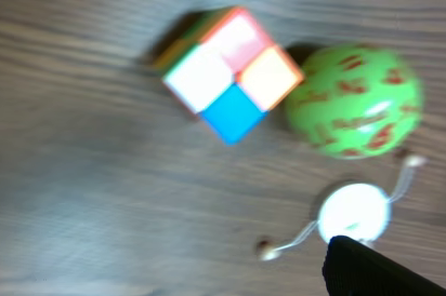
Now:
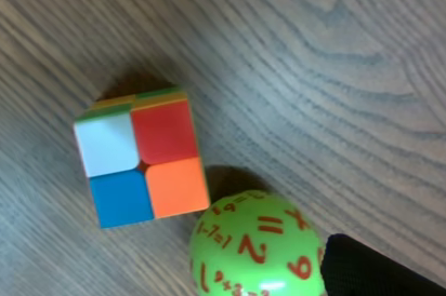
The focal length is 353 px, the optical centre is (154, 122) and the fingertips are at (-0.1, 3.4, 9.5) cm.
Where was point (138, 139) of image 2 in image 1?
[221, 58]
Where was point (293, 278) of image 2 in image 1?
[391, 87]
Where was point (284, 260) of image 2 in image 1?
[377, 79]
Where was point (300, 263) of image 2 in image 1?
[389, 74]
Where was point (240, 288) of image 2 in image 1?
[357, 121]
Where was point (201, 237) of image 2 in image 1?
[303, 107]
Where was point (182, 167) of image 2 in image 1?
[265, 59]
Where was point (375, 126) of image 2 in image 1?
out of view
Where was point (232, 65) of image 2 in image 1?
out of view
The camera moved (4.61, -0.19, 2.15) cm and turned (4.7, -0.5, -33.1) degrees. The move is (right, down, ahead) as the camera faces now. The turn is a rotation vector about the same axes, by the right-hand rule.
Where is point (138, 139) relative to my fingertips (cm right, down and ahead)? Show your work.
In image 1: (221, 58)
Lens distortion: small
Corrected for the turn = (221, 58) rotated by (-4.7, 0.5, 33.1) degrees = (239, 133)
Parallax in x = 239 - 138 = 101 px
Pixels from centre = 239 - 154 = 85 px
Depth = (focal length * move right - pixels from centre * move ahead) / parallax = (353 * 4.61 - 85 * 2.15) / 101 = (1627.33 - 182.75) / 101 = 1444.58 / 101 = 14.3 cm
Right of the camera = (x - centre x) * depth / focal length = (138 - 154) * 14.3 / 353 = -0.6 cm
Down from the camera = (y - centre y) * depth / focal length = (139 - 122) * 14.3 / 353 = 0.7 cm
Offset = (right, down, depth) - fingertips = (-0.6, 0.7, 14.3) - (-0.1, 3.4, 9.5) = (-0.5, -2.7, 4.8) cm
Between the fingers? no
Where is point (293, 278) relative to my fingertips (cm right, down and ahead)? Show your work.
In image 1: (391, 87)
Lens distortion: small
Corrected for the turn = (391, 87) rotated by (-4.7, 0.5, 33.1) degrees = (370, 252)
Parallax in x = 370 - 293 = 77 px
Pixels from centre = 370 - 154 = 216 px
Depth = (focal length * move right - pixels from centre * move ahead) / parallax = (353 * 4.61 - 216 * 2.15) / 77 = (1627.33 - 464.4) / 77 = 1162.93 / 77 = 15.1 cm
Right of the camera = (x - centre x) * depth / focal length = (293 - 154) * 15.1 / 353 = 5.9 cm
Down from the camera = (y - centre y) * depth / focal length = (278 - 122) * 15.1 / 353 = 6.7 cm
Offset = (right, down, depth) - fingertips = (5.9, 6.7, 15.1) - (-0.1, 3.4, 9.5) = (6.0, 3.3, 5.6) cm
Between the fingers? no
